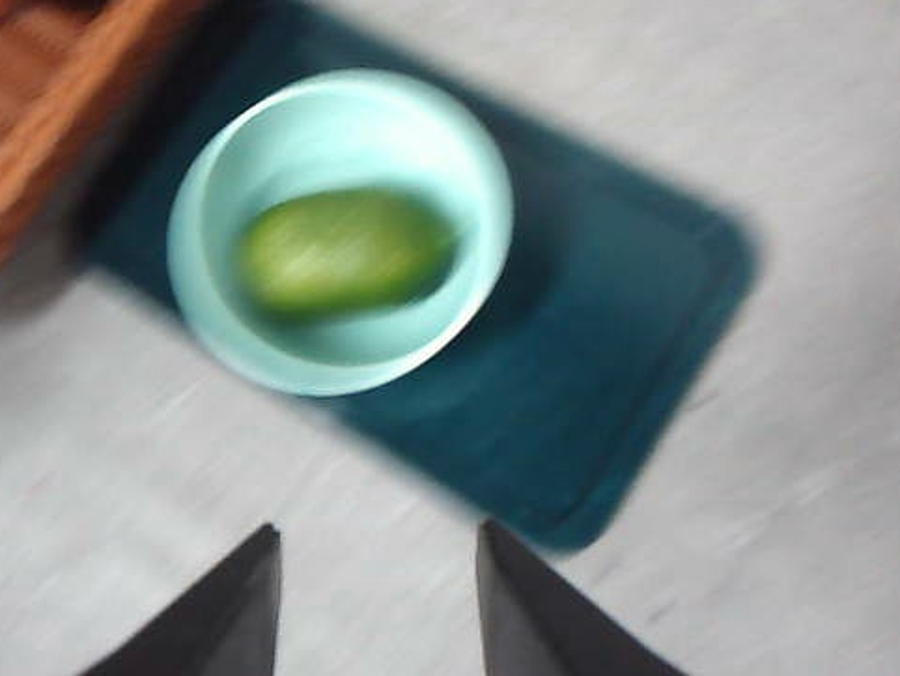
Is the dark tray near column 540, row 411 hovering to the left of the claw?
No.
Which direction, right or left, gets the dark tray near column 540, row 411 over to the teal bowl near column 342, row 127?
left
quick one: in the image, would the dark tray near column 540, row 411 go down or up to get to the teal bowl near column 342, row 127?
up
